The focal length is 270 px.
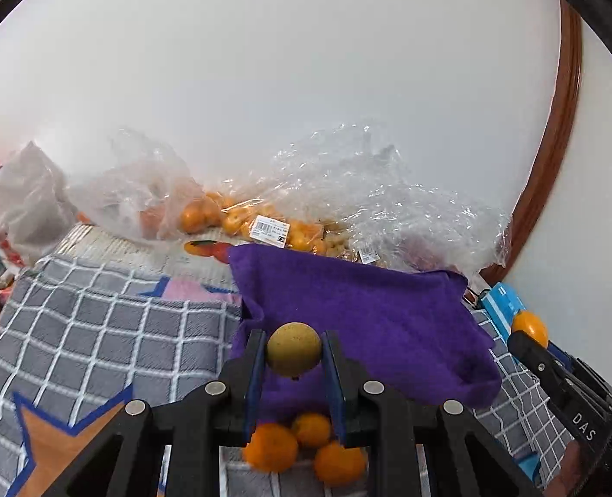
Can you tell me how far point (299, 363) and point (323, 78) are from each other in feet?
1.40

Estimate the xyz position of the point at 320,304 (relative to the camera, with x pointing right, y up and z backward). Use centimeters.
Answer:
(1.9, -6.9, -32.6)

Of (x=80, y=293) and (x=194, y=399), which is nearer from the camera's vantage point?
(x=194, y=399)

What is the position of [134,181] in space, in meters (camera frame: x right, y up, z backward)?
(-0.185, 0.077, -0.240)

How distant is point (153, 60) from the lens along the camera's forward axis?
11.80 inches

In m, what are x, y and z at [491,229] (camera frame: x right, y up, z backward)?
(0.410, 0.051, -0.486)

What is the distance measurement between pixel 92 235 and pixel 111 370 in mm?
232

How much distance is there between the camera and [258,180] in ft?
1.26

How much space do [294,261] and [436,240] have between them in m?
0.24

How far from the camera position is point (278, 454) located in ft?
0.47

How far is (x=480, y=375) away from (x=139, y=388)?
395 millimetres

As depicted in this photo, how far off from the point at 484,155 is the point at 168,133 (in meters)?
0.64

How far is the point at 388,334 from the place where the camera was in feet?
1.03

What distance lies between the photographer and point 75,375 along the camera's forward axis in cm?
14.6

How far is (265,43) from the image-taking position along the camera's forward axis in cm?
32.6

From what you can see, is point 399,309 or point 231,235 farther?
point 231,235

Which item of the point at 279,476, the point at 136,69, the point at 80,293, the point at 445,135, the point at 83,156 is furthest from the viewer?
the point at 445,135

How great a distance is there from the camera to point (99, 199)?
0.23 m

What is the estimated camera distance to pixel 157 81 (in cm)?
32.3

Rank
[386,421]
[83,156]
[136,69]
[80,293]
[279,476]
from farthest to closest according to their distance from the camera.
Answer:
[83,156] > [136,69] > [80,293] > [279,476] > [386,421]

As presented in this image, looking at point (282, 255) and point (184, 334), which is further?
point (282, 255)

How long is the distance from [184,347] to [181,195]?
0.658 feet

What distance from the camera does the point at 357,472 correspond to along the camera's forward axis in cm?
14.5
